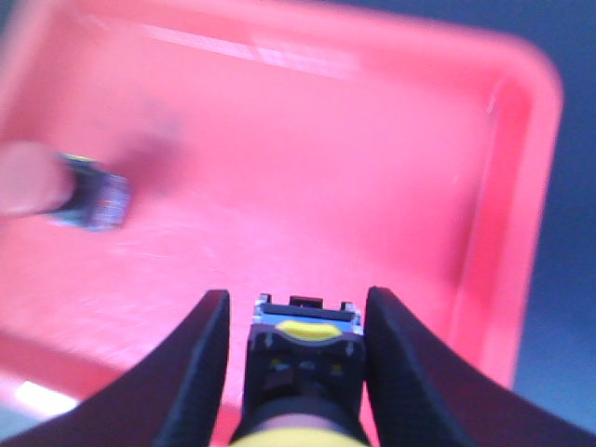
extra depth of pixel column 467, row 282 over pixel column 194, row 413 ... 19.6 cm.
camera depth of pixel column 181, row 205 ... 28.8 cm.
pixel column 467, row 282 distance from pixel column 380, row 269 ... 4.9 cm.
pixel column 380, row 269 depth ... 27.0 cm.
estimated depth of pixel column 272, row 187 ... 28.5 cm.
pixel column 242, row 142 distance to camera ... 29.2 cm.
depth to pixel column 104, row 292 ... 28.2 cm.
